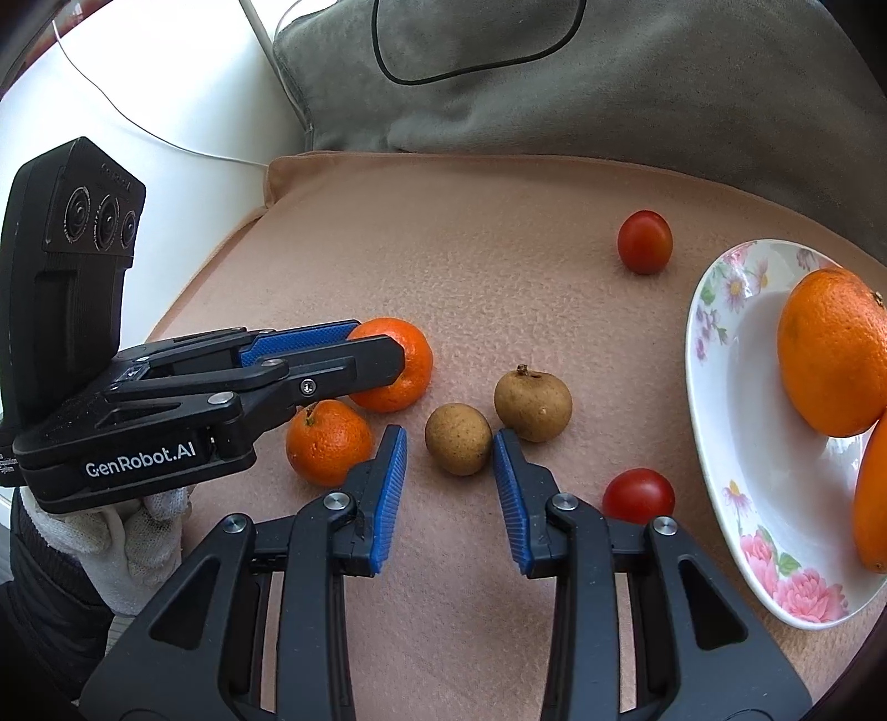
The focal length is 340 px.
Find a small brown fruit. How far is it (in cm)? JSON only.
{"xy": [534, 404], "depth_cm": 11.2}
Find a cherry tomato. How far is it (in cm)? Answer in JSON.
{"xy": [645, 244], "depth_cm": 14.0}
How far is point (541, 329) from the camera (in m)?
0.154
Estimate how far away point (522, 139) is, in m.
0.209
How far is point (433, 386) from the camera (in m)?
0.153
